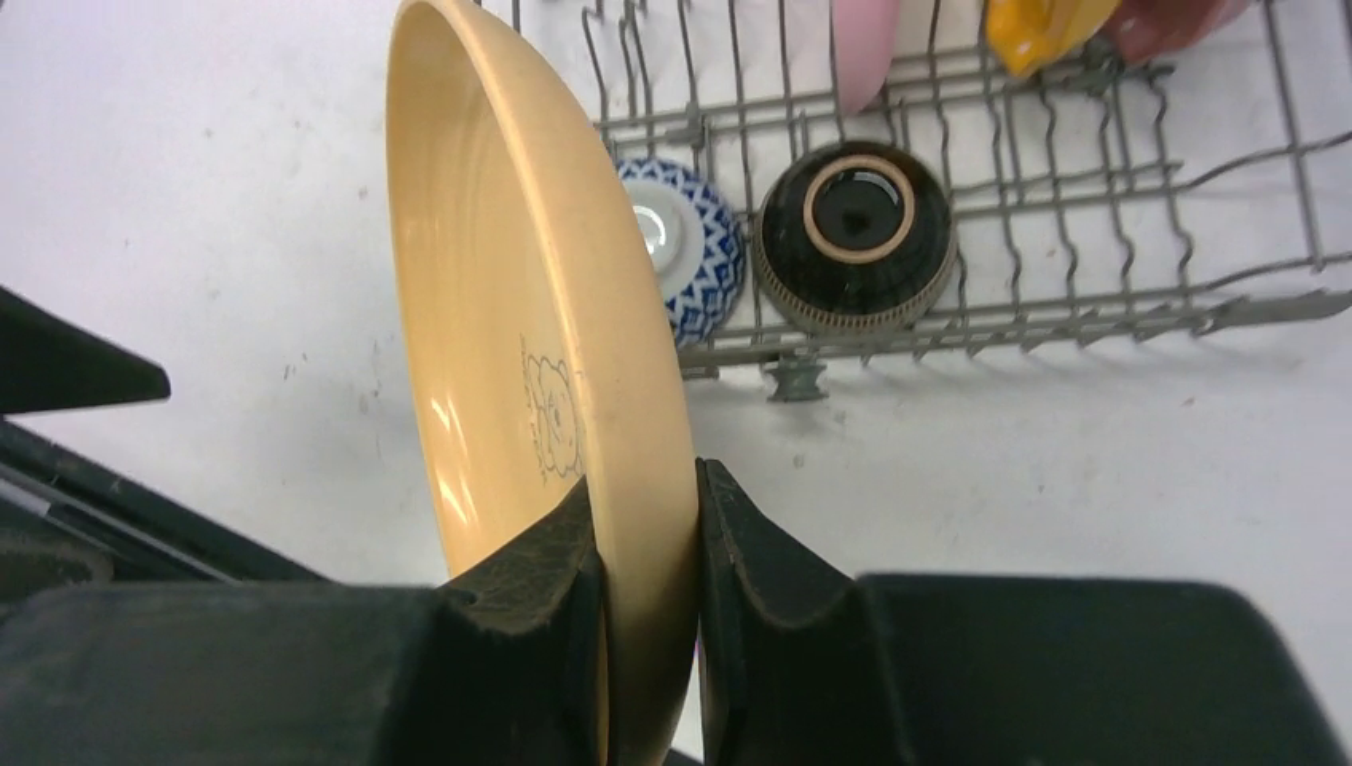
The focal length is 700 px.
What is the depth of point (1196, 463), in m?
0.363
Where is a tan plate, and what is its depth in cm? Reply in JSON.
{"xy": [538, 334], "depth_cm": 19.0}
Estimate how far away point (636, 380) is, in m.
0.101
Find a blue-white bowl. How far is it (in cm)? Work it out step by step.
Position in the image: (687, 222)
Edge pixels: (665, 160), (720, 323)
Size in pixels = √((720 - 665)² + (323 - 160)²) = 172 px
Real size ≈ 9.4 cm
Distance from the camera = focal length × real size / size in pixels = 700 × 9.4 / 172 = 38.3 cm
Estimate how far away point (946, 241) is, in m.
0.356
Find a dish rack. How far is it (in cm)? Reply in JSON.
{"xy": [1091, 267], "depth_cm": 38.4}
